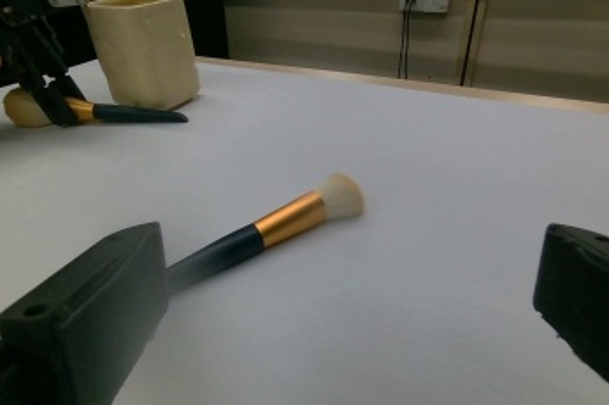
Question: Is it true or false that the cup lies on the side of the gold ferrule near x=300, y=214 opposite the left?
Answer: False

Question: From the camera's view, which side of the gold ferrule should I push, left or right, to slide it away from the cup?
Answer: Left

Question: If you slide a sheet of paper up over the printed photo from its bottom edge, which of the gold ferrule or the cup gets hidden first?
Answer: The gold ferrule

